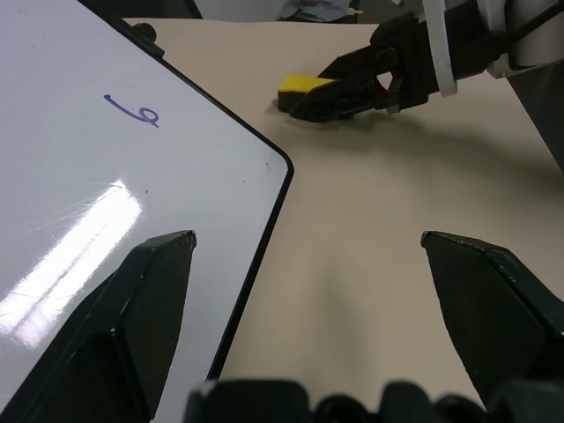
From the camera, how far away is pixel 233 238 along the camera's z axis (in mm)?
166

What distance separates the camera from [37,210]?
0.395 feet

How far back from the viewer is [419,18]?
215 mm

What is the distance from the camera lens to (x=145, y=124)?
0.17m

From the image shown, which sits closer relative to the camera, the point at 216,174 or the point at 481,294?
the point at 481,294

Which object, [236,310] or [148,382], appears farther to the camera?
[236,310]

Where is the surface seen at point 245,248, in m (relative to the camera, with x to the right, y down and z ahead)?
(-0.017, 0.017, 0.166)

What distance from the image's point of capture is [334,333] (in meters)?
0.16

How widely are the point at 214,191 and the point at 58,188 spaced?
2.67 inches

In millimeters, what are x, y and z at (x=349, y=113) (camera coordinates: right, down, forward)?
(51, -75, 260)

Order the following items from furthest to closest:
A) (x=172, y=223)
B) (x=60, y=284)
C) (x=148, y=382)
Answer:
1. (x=172, y=223)
2. (x=60, y=284)
3. (x=148, y=382)

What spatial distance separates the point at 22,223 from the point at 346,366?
0.438 ft

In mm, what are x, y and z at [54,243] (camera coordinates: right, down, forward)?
(-78, 11, 118)

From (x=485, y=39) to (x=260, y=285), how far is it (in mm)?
194

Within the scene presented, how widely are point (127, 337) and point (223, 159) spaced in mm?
139

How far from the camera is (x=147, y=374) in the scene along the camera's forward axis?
0.07 meters

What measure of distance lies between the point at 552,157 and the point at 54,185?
0.31 m

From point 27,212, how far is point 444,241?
5.26 inches

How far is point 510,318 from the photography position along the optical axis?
67 mm

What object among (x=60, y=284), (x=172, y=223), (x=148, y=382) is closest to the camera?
(x=148, y=382)

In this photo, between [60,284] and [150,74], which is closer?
[60,284]

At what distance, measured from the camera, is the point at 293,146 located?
25.9 centimetres

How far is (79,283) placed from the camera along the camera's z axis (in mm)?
116
